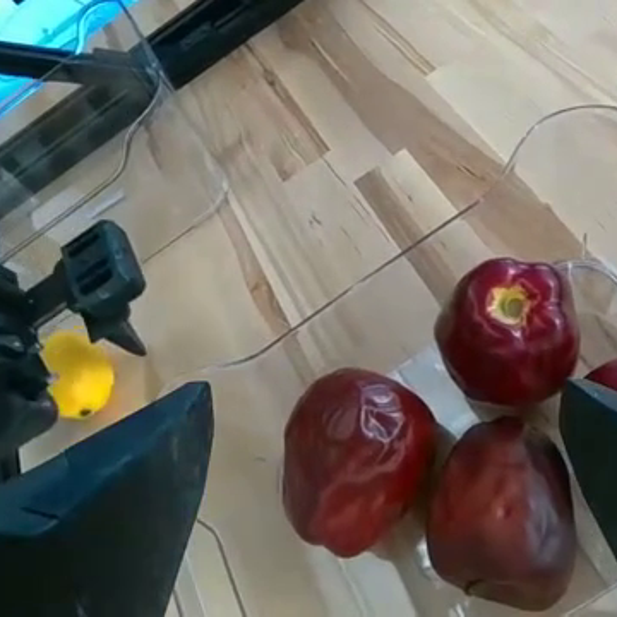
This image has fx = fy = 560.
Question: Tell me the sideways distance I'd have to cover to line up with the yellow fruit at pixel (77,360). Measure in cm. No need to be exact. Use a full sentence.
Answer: With respect to the gripper tips, the lateral displacement of the yellow fruit at pixel (77,360) is 19 cm to the left.

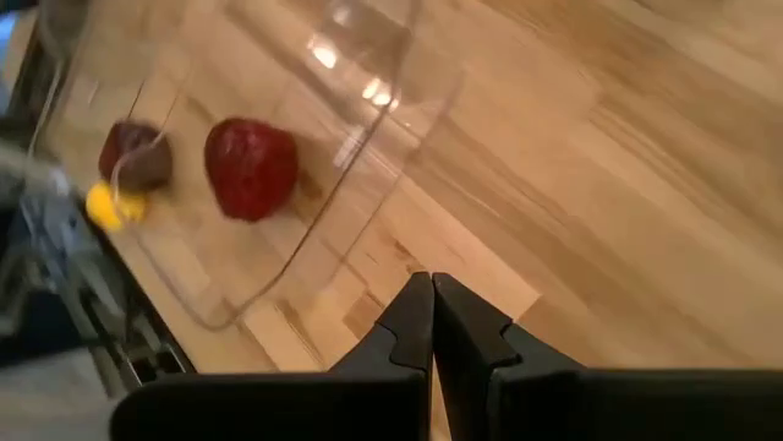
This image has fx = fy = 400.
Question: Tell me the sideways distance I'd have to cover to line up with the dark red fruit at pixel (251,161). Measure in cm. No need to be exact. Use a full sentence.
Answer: With respect to the gripper tips, the lateral displacement of the dark red fruit at pixel (251,161) is 12 cm to the left.

